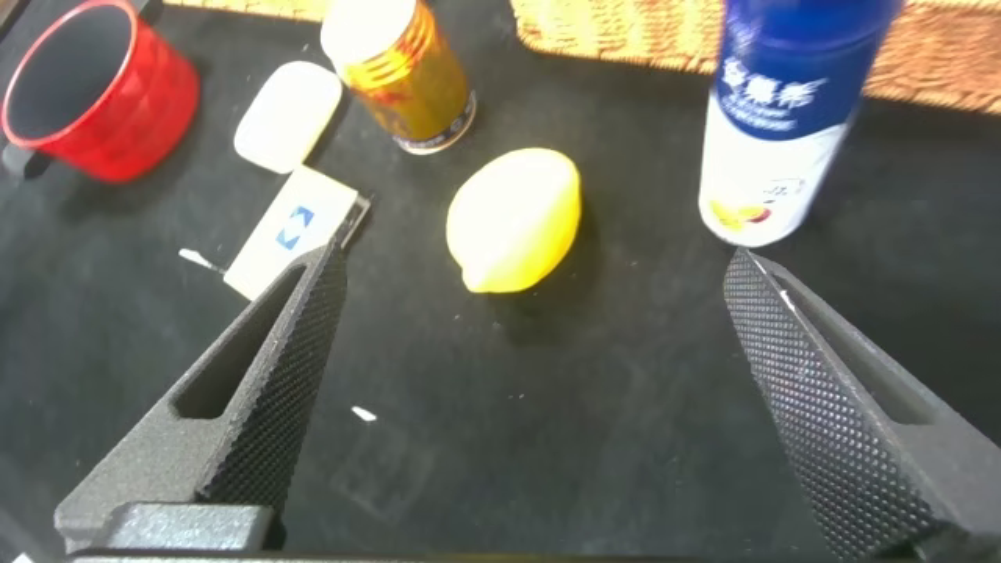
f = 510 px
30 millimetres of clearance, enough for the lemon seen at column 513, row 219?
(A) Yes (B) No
B
